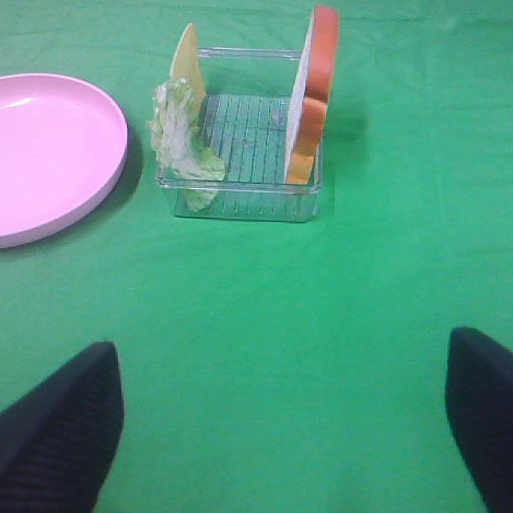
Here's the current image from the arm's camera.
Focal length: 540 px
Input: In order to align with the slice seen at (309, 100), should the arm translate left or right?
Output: Looks like right.
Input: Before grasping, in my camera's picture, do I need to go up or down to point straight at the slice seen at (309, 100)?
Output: Up, in the image.
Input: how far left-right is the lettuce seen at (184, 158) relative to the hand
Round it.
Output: That's 0.07 m left.
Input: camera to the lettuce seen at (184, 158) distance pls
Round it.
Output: The depth is 0.47 m.
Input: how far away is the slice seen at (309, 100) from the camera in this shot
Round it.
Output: About 0.41 m.
